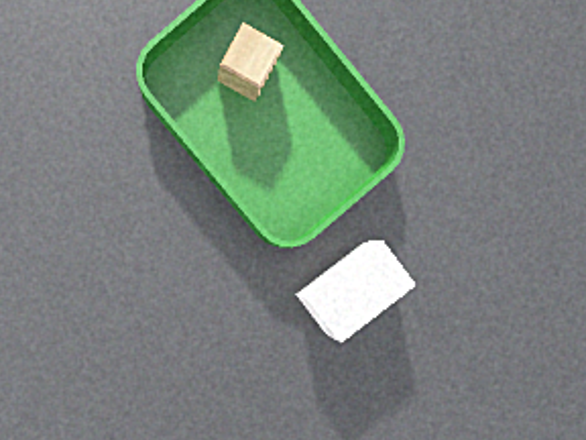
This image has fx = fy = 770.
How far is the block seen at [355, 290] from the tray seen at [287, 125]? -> about 3.7 inches
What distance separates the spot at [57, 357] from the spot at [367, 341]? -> about 6.3 inches
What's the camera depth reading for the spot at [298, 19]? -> about 15.2 inches
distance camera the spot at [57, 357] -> about 14.9 inches
